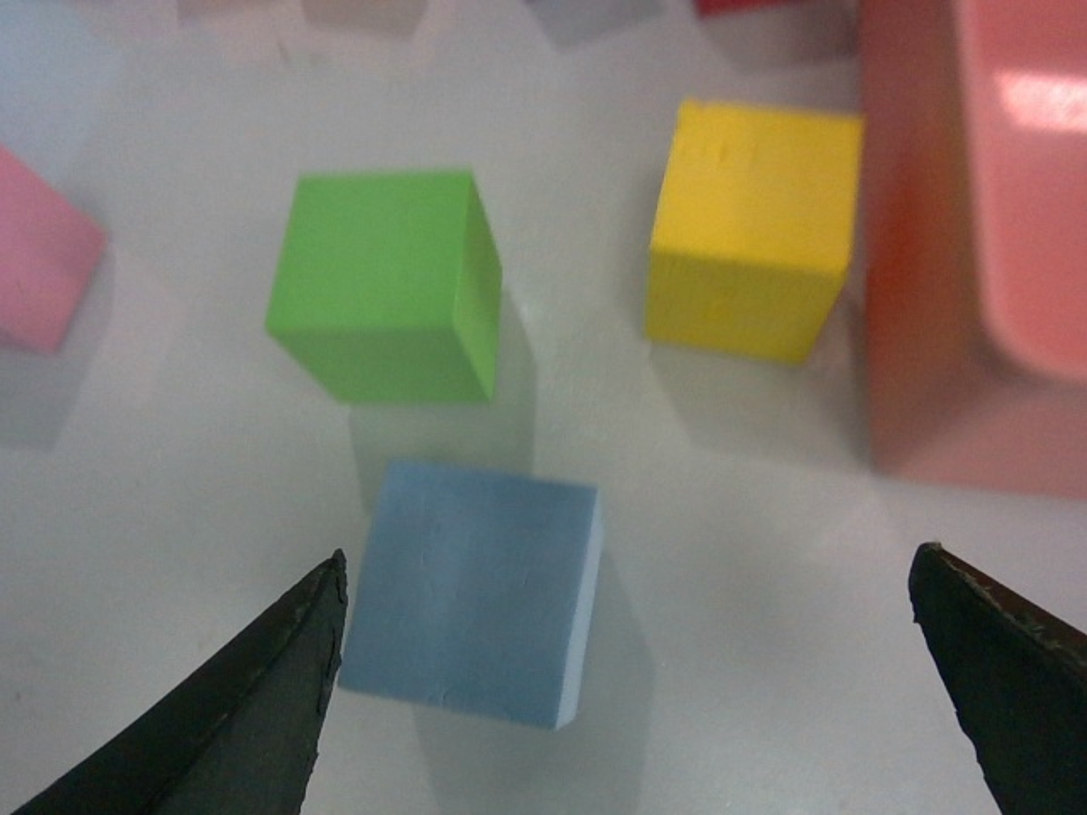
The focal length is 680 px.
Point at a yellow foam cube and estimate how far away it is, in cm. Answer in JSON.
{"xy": [753, 230], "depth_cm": 20.6}
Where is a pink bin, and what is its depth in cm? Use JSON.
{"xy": [975, 84], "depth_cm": 16.2}
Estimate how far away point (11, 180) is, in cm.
26.4
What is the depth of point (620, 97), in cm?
31.7
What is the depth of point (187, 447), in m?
0.272
